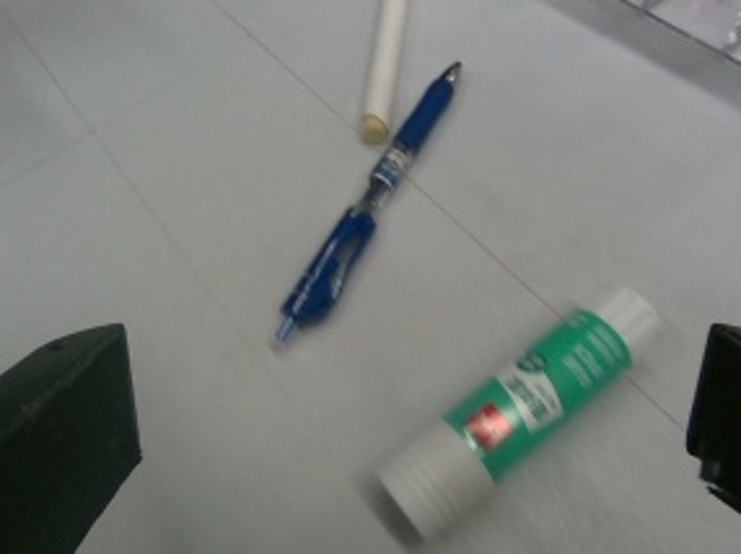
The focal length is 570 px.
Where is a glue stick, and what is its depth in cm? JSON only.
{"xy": [516, 405], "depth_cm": 16.1}
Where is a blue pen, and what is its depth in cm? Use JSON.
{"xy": [366, 210], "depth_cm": 21.7}
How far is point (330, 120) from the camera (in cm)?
25.3
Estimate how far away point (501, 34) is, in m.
0.263
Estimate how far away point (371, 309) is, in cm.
20.9
